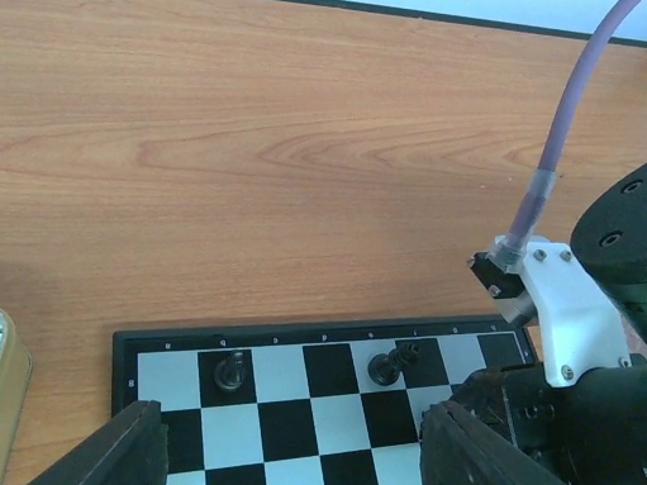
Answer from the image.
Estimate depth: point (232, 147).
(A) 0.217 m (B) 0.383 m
B
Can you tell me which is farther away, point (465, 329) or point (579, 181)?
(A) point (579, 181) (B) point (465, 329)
A
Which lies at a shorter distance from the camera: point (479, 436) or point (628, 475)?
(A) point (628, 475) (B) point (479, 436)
B
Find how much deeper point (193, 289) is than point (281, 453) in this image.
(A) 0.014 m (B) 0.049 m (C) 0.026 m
B
